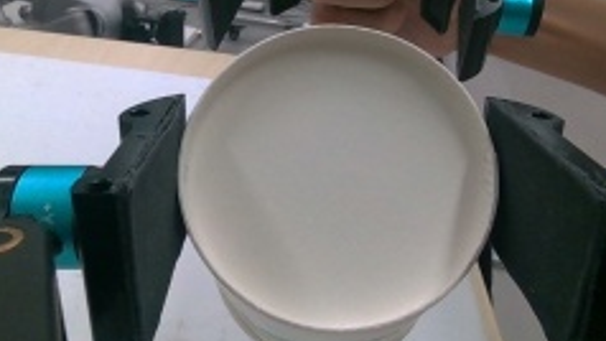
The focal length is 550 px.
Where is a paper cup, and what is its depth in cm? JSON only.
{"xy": [339, 156], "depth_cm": 8.5}
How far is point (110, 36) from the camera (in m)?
1.94
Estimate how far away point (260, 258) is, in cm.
8.0
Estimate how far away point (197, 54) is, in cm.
63.0
